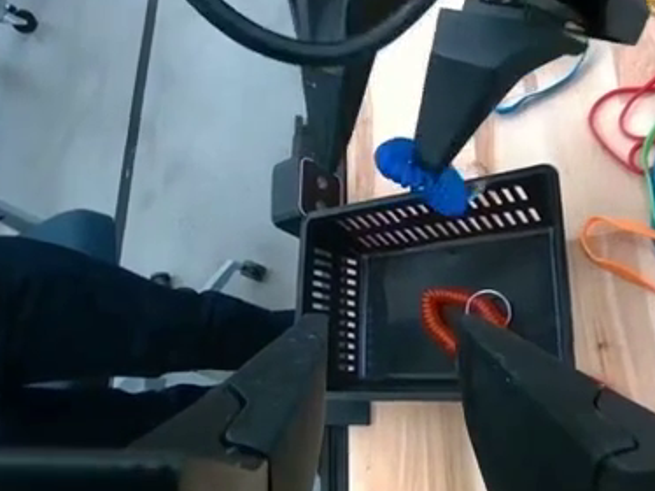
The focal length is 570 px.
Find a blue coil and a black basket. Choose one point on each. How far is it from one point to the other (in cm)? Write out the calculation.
Blue coil: pixel (417, 179), depth ≈ 23.1 cm
Black basket: pixel (440, 300), depth ≈ 34.3 cm
Difference across the image ≈ 6.7 cm
Depth difference = 34.3 - 23.1 = 11.2 cm
Straight-line distance = sqrt(difference across the image^2 + depth difference^2) = sqrt(6.7^2 + 11.2^2) = 13.1 cm
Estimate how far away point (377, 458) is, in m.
0.342
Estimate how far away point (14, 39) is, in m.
3.131
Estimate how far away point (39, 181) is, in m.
2.505
